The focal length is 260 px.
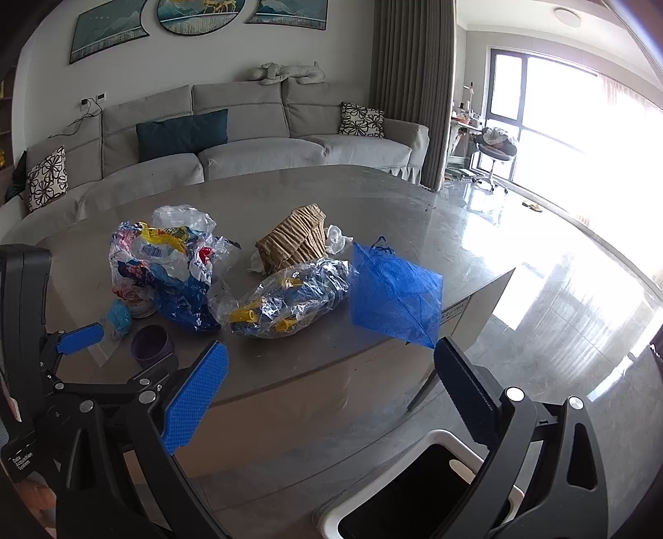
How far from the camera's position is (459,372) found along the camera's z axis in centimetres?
8.2

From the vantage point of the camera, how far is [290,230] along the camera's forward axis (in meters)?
0.292

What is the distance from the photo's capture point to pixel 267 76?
1.536 metres

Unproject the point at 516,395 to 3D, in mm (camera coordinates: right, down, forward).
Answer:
(62, 41, 60)

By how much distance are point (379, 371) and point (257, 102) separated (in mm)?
2036

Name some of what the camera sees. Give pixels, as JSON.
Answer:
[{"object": "grey sofa", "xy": [257, 141]}, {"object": "white-rimmed trash bin", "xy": [419, 489]}]

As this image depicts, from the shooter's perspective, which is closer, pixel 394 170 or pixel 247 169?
pixel 247 169

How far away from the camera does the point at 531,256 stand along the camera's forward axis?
130.0 centimetres

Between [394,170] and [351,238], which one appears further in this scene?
[394,170]

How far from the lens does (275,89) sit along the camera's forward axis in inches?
64.21

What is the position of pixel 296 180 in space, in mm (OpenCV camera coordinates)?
(-93, -250, 664)

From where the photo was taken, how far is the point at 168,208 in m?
0.321

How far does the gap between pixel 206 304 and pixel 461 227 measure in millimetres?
481

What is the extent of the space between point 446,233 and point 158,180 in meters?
1.288

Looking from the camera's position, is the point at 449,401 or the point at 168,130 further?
the point at 168,130

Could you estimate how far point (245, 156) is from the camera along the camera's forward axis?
4.034 ft

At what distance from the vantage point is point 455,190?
2331 mm

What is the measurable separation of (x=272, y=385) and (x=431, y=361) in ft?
1.020
